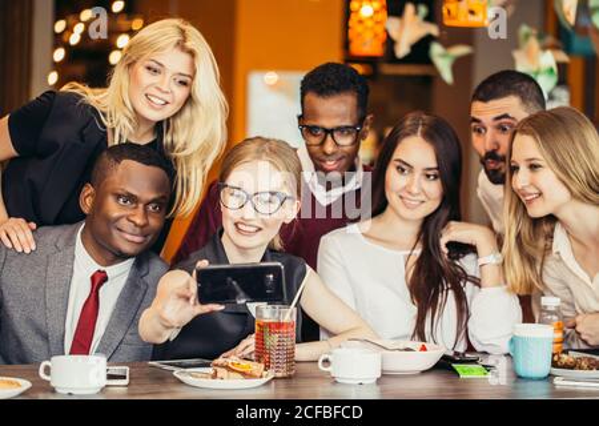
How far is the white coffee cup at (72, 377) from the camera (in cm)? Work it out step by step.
Edges: (38, 373), (106, 373)
Real span parallel to the image plane ≈ 15.5 cm
Span in pixels = 106 − 38 = 68 px
Focal length ≈ 1070 px
Distance = focal length × real span / span in pixels = 1070 × 15.5 / 68 = 243.9 cm
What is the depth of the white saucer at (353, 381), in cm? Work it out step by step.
Edges: (334, 380), (377, 381)
Real span parallel to the image plane ≈ 10.5 cm
Span in pixels = √((377 − 334)² + (381 − 380)²) = 43 px
Distance = focal length × real span / span in pixels = 1070 × 10.5 / 43 = 261.3 cm
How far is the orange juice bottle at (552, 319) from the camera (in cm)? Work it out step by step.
Edges: (547, 295), (554, 354)
Real span parallel to the image plane ≈ 16.9 cm
Span in pixels = √((554 − 547)² + (354 − 295)²) = 59 px
Distance = focal length × real span / span in pixels = 1070 × 16.9 / 59 = 306.5 cm
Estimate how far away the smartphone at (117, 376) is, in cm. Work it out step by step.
Edges: (106, 376), (129, 376)
Real span parallel to the image plane ≈ 5.8 cm
Span in pixels = 129 − 106 = 23 px
Distance = focal length × real span / span in pixels = 1070 × 5.8 / 23 = 269.8 cm
